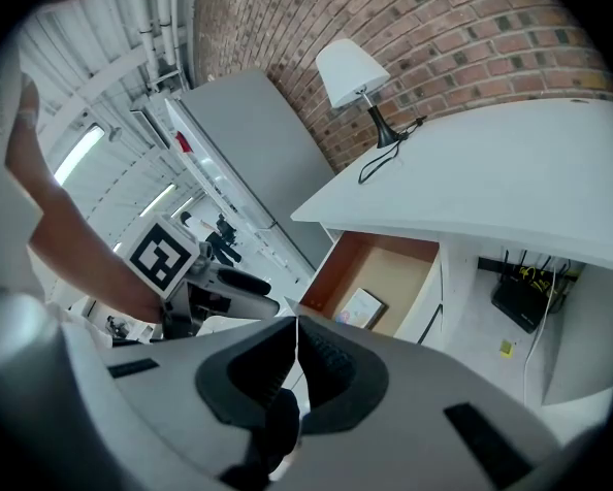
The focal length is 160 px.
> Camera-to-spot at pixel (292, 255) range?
Around 86.6 cm.
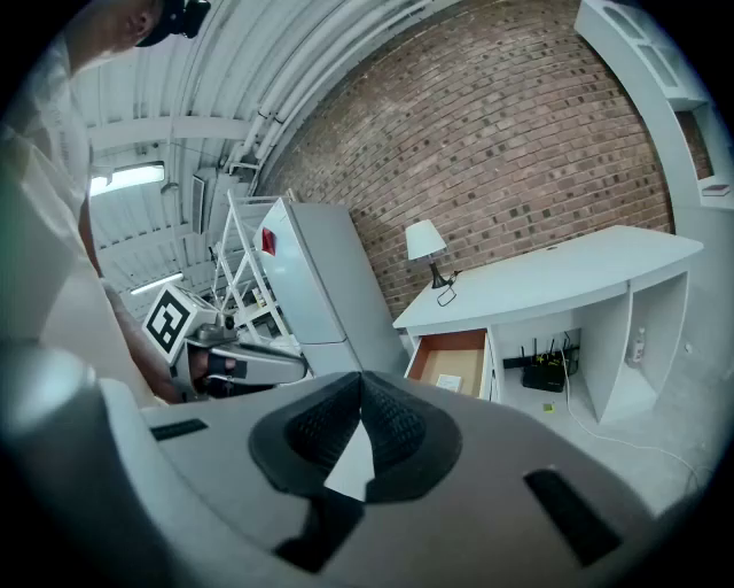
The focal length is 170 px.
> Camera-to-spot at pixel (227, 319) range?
Around 19.4 cm.
